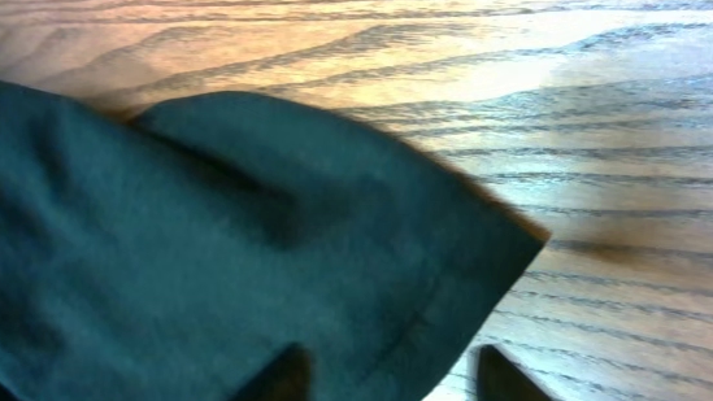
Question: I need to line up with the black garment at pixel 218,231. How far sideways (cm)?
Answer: 6.7 cm to the left.

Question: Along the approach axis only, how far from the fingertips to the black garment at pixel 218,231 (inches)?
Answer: 2.9 in.

